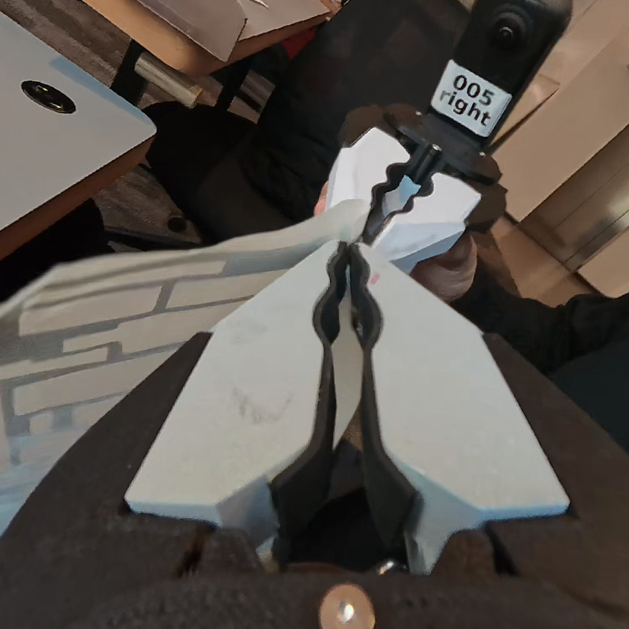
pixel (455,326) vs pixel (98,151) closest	Pixel (455,326).
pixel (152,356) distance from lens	15 centimeters.
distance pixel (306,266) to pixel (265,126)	106 centimeters.
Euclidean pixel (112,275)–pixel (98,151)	26 centimeters.
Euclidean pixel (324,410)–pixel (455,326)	3 centimeters.
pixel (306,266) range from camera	12 centimeters.
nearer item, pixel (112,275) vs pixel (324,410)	Pixel (324,410).
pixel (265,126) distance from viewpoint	108 centimeters.
